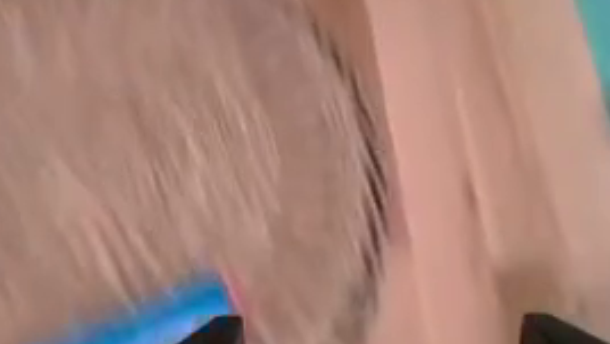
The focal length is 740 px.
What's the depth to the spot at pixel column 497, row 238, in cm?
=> 43.2 cm.
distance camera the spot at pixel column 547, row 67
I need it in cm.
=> 46.7 cm.
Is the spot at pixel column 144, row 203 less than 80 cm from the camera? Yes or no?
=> Yes.
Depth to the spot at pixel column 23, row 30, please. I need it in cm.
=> 47.7 cm.
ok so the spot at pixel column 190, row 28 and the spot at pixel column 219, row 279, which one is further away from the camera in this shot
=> The spot at pixel column 190, row 28.
